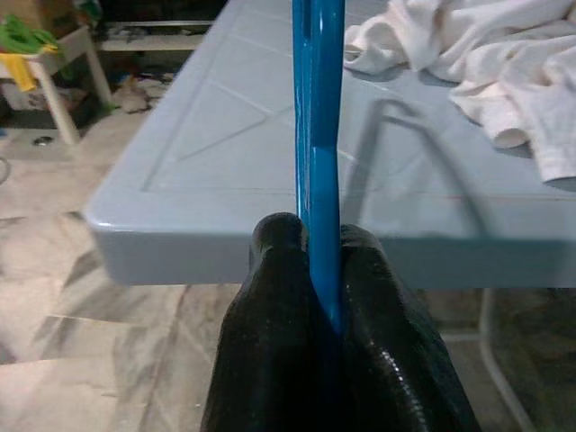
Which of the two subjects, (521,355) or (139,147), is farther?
(521,355)

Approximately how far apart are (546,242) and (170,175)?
208 mm

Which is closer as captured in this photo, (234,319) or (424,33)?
(234,319)

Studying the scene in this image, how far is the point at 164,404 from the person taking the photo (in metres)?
0.845

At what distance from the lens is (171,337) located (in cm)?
96.2

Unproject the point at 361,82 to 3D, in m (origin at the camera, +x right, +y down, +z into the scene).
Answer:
(0.066, -0.125, 0.336)

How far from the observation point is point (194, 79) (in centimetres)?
34.0

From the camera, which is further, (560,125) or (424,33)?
(424,33)

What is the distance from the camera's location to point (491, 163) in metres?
0.231

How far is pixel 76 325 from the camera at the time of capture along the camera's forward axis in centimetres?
98.7

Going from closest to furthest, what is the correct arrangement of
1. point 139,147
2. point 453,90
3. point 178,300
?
1. point 139,147
2. point 453,90
3. point 178,300

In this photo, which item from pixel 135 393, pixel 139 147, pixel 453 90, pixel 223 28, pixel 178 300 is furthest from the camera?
pixel 178 300

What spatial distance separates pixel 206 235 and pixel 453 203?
5.29 inches

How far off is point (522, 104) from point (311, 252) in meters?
0.223

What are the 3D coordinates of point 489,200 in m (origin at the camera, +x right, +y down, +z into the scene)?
(0.112, -0.009, 0.204)

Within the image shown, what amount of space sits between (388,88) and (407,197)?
0.162m

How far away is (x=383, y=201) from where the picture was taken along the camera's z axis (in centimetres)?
20.1

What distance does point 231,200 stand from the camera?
0.198 metres

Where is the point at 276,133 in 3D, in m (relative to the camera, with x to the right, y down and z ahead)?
(-0.009, -0.059, 0.258)

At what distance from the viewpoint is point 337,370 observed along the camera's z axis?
0.065 metres

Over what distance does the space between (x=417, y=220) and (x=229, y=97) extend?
0.195m

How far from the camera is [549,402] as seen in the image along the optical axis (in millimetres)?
841

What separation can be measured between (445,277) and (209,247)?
12.9cm
